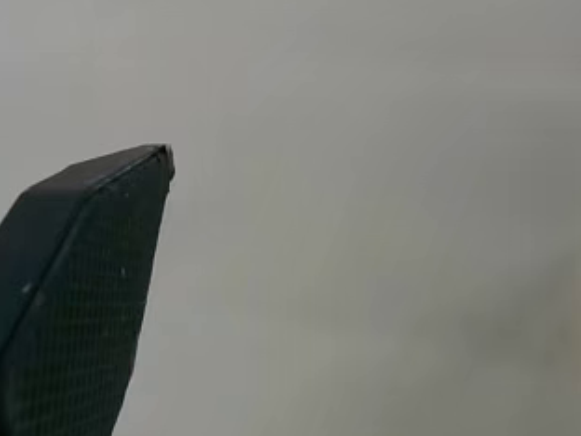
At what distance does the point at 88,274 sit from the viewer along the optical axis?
0.244 feet

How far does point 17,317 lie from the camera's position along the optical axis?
0.064m

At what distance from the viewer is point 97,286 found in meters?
0.077

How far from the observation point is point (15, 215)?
0.075 meters

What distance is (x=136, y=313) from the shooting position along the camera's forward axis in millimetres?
91

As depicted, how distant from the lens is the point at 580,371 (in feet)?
0.438

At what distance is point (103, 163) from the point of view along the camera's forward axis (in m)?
0.092

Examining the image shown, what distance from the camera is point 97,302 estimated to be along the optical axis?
0.251ft

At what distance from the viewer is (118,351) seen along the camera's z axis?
8.3 cm
